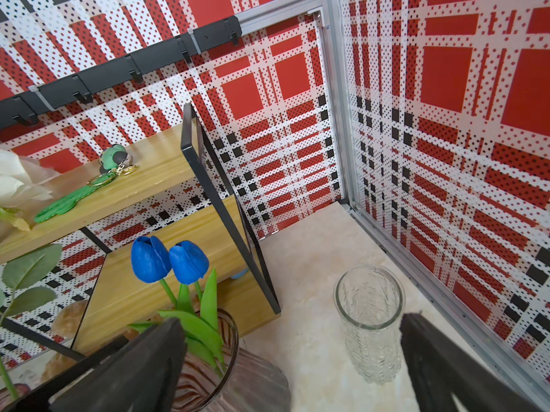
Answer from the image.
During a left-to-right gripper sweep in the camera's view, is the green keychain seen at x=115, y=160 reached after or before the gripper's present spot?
before

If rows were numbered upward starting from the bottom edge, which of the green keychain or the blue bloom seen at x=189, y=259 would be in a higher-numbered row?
the green keychain

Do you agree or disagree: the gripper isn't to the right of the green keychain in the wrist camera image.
disagree

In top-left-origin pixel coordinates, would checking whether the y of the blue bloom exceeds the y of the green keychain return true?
yes

